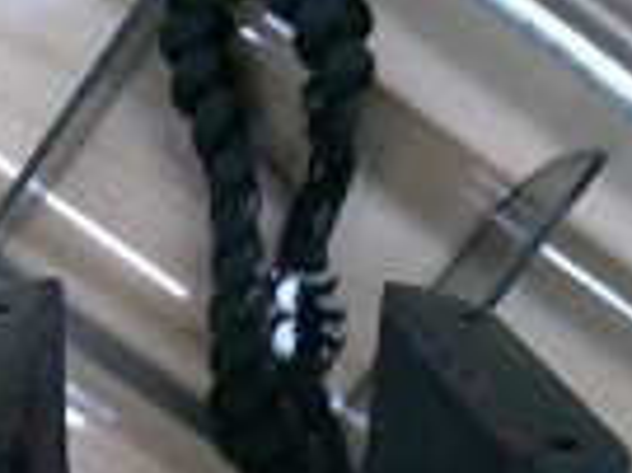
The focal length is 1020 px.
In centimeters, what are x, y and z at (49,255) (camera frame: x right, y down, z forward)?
(-4.1, 0.3, 15.4)

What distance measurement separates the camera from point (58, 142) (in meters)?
0.153

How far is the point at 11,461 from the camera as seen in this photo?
71 mm

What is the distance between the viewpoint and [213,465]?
160 millimetres

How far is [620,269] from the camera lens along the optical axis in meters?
0.166

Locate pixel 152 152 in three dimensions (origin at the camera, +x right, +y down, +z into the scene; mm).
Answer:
(-25, -13, 155)

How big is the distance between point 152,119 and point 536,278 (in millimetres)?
64

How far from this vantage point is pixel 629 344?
167 millimetres

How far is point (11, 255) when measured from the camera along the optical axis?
153mm

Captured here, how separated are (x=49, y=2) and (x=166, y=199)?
3.4 centimetres

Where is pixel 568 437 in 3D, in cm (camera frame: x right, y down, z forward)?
(1.8, 1.5, 7.8)

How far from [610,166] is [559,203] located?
0.016m

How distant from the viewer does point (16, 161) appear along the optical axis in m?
0.152

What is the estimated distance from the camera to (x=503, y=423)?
0.080 meters

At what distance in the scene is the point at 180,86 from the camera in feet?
0.467
